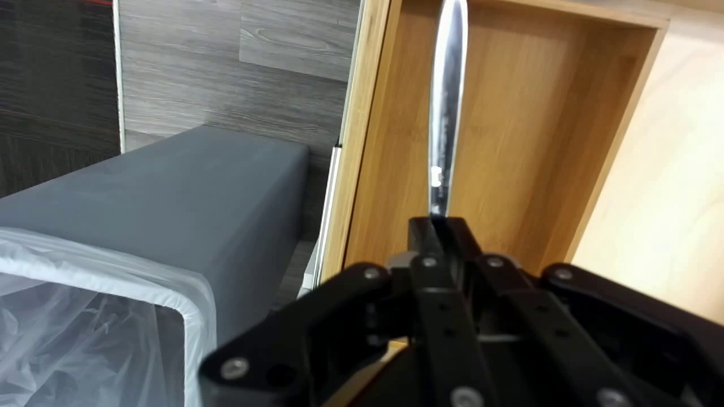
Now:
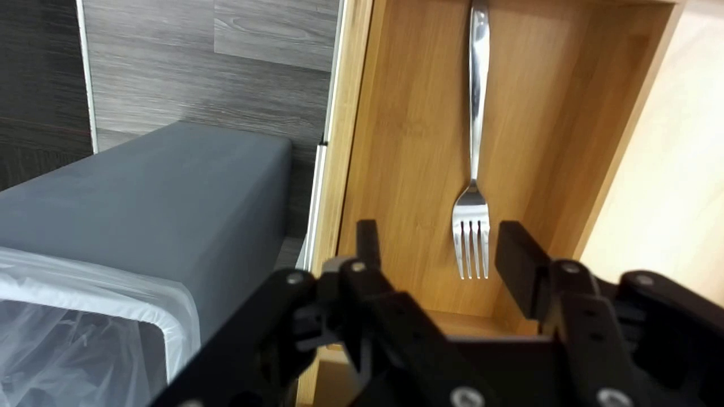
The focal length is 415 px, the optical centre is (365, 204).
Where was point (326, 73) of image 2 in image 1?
[343, 83]
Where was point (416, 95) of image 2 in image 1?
[424, 105]
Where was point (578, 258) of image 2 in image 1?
[569, 258]
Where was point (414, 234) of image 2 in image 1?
hidden
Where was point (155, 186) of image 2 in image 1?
[179, 184]
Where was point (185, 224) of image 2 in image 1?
[206, 220]
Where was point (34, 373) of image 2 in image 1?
[59, 356]
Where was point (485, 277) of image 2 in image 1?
hidden
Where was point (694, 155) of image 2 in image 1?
[686, 169]
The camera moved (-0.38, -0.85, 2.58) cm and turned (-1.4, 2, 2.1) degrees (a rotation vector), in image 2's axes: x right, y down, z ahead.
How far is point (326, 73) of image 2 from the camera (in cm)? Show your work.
In image 1: (343, 83)
Lens distortion: small
With the camera's turn undone = (343, 83) rotated by (1.4, -2, -2.1) degrees = (324, 73)
Disparity in x = 324 - 326 = -2 px, too small to triangulate
Depth by eye ≈ 99.4 cm
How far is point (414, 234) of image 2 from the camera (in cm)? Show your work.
In image 1: hidden, so can't triangulate
Depth by eye ≈ 32.7 cm
